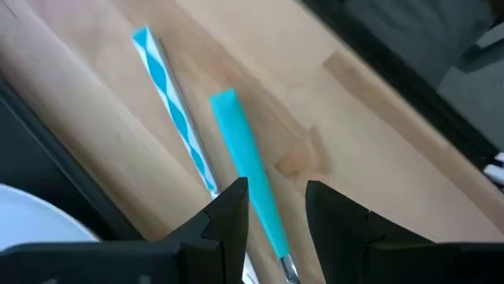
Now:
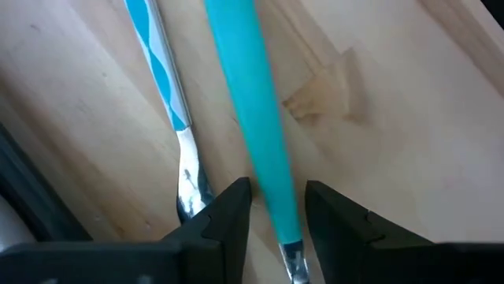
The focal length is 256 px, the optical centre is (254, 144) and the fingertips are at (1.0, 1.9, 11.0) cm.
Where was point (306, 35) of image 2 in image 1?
[284, 122]
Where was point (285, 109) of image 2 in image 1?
[276, 170]
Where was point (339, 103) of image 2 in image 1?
[309, 162]
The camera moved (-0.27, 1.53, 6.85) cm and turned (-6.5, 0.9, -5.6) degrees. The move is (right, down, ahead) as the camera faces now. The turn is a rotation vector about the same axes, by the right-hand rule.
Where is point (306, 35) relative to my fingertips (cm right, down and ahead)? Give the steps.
In image 1: (284, 122)
Lens distortion: small
Corrected for the turn = (284, 122) rotated by (6.5, -0.9, 5.6) degrees = (284, 95)
Parallax in y = 95 - 35 = 60 px
Pixels from centre = 95 - 144 = -49 px
Depth = (focal length * move down - pixels from centre * move ahead) / parallax = (256 * 1.53 - (-49) * 6.85) / 60 = (391.68 - (-335.65)) / 60 = 727.33 / 60 = 12.1 cm
Right of the camera = (x - centre x) * depth / focal length = (306 - 254) * 12.1 / 256 = 2.5 cm
Down from the camera = (y - centre y) * depth / focal length = (35 - 144) * 12.1 / 256 = -5.2 cm
Offset = (right, down, depth) - fingertips = (2.5, -5.2, 12.1) - (1.0, 1.9, 11.0) = (1.5, -7.1, 1.1) cm
If I closed now, would that point be between the fingertips? no
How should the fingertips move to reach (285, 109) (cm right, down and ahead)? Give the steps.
In image 1: (276, 170)
Lens distortion: small
Corrected for the turn = (276, 170) rotated by (6.5, -0.9, 5.6) degrees = (271, 143)
Parallax in y = 143 - 109 = 34 px
Pixels from centre = 143 - 144 = -1 px
Depth = (focal length * move down - pixels from centre * move ahead) / parallax = (256 * 1.53 - (-1) * 6.85) / 34 = (391.68 - (-6.85)) / 34 = 398.53 / 34 = 11.7 cm
Right of the camera = (x - centre x) * depth / focal length = (285 - 254) * 11.7 / 256 = 1.4 cm
Down from the camera = (y - centre y) * depth / focal length = (109 - 144) * 11.7 / 256 = -1.6 cm
Offset = (right, down, depth) - fingertips = (1.4, -1.6, 11.7) - (1.0, 1.9, 11.0) = (0.4, -3.5, 0.7) cm
If I closed now, would that point be between the fingertips? no
